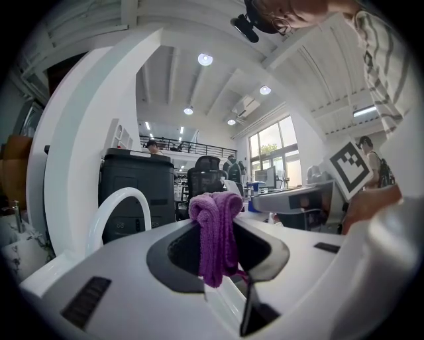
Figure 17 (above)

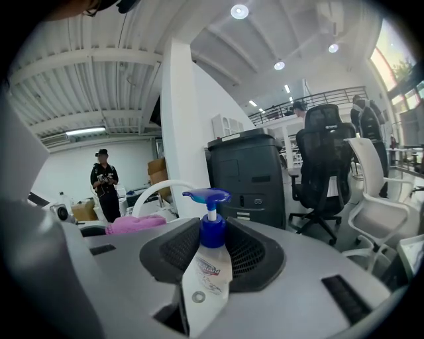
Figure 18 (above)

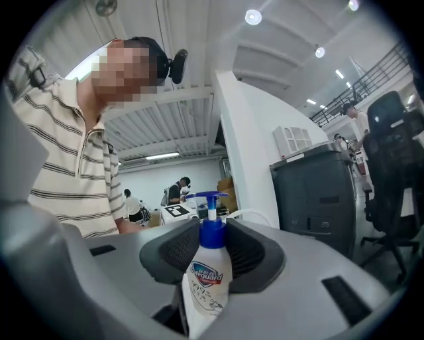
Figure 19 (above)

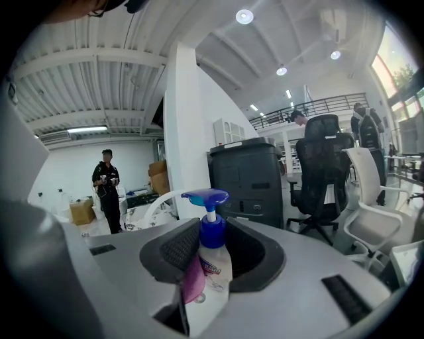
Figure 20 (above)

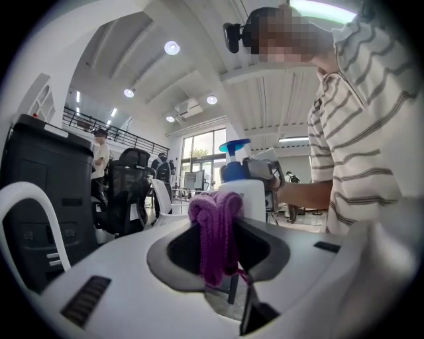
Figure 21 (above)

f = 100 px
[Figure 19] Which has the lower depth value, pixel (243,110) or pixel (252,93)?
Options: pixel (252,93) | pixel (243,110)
pixel (243,110)

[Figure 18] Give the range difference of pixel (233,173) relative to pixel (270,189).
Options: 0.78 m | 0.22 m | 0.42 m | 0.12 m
0.12 m

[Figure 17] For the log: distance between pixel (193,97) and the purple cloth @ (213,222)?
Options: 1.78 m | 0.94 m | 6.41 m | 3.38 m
6.41 m

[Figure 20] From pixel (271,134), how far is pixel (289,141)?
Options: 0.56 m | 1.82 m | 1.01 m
1.01 m

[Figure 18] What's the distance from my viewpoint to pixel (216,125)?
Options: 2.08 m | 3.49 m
2.08 m

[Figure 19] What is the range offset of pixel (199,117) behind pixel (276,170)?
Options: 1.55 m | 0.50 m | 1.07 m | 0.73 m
1.55 m

